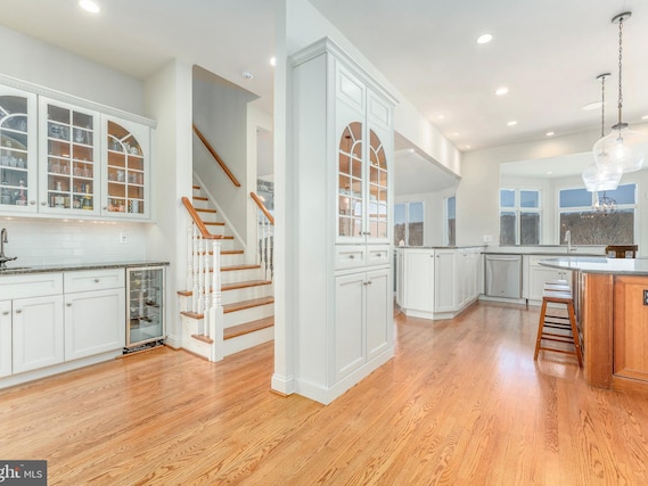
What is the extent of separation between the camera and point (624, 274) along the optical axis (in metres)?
2.28

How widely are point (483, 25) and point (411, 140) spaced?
163cm

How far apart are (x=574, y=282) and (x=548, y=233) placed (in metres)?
4.09

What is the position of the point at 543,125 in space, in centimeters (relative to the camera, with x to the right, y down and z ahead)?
(354, -189, 488)

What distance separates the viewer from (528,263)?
216 inches

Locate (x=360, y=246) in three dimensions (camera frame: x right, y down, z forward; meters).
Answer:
(0.31, 0.03, 2.54)

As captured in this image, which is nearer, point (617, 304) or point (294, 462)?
point (294, 462)

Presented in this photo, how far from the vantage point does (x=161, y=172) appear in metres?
3.45

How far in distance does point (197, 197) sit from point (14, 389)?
2.94 m

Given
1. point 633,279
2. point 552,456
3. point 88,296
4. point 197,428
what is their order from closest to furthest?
point 552,456 < point 197,428 < point 633,279 < point 88,296

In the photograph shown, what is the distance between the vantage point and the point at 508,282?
223 inches

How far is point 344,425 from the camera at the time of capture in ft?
6.32

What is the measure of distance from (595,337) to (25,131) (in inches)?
196

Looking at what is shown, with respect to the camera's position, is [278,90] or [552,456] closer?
[552,456]

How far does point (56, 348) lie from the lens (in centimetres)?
263

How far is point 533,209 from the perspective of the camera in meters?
7.04

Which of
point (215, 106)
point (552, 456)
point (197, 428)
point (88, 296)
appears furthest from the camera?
point (215, 106)

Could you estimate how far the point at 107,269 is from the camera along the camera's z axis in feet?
9.76

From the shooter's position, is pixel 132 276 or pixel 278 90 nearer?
pixel 278 90

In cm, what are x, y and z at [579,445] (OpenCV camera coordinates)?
(142, 112, 168)

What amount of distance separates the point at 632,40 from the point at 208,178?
510 cm

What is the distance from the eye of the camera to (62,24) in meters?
2.77

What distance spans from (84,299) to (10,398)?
0.82m
